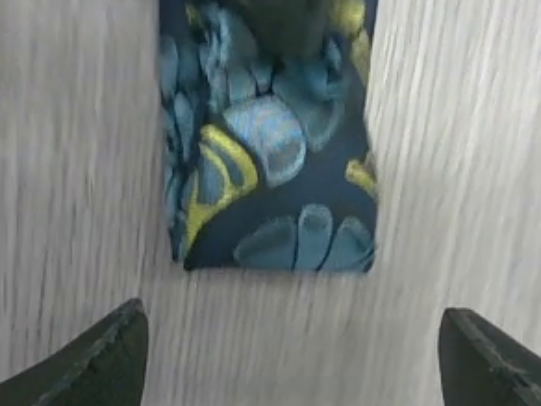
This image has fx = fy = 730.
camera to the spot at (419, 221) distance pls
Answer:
Approx. 18.0 cm
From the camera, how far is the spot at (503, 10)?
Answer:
Approx. 17.3 cm
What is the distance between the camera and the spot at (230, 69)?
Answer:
Approx. 15.6 cm
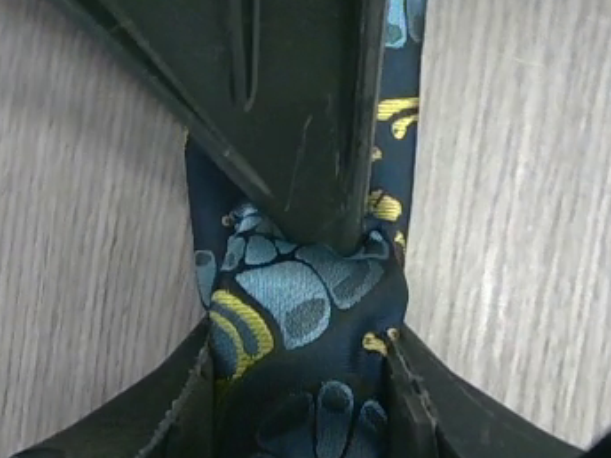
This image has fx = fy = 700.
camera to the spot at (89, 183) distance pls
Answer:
Approx. 15.7 cm
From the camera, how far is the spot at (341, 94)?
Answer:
Approx. 11.7 cm
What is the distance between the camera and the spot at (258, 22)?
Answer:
Approx. 11.4 cm
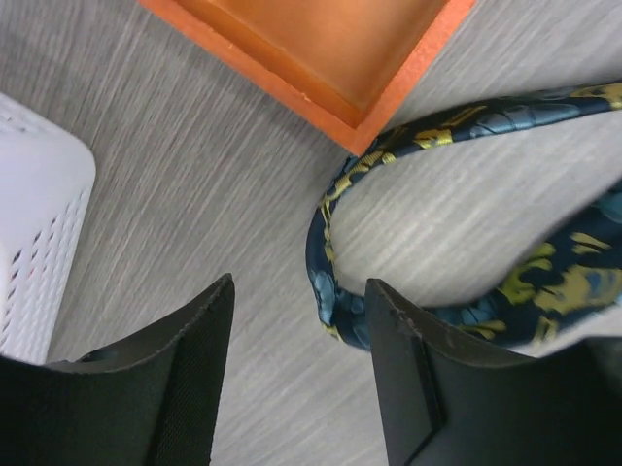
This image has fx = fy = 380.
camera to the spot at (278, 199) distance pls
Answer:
Approx. 19.8 cm
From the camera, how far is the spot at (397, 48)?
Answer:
Approx. 15.4 cm
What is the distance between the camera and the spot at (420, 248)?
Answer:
Approx. 19.5 cm
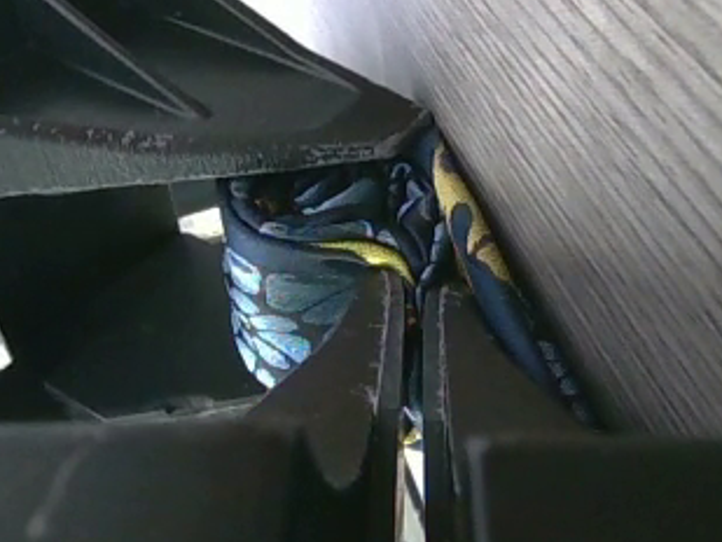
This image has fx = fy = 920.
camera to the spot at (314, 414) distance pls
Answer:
Approx. 8.8 cm
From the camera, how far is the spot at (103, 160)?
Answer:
Approx. 14.1 cm
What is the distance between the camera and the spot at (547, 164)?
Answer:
Approx. 10.7 cm
